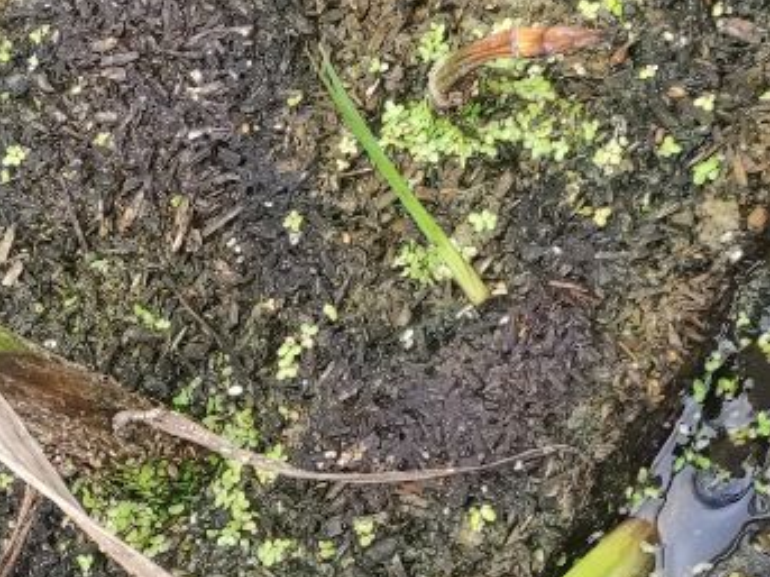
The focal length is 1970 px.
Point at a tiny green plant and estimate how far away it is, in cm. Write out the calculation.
Location: (405, 189)
Endpoints: (322, 55), (481, 301)
Size in pixels = √((481 - 322)² + (301 - 55)²) = 293 px
Actual size ≈ 6.1 cm
Distance from the camera = focal length · actual size / size in pixels = 1970 · 6.1 / 293 = 41.0 cm
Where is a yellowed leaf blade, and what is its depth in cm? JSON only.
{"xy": [140, 566], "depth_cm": 35.4}
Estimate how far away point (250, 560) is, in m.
0.403
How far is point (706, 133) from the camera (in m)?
0.415
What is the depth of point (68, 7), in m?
0.467
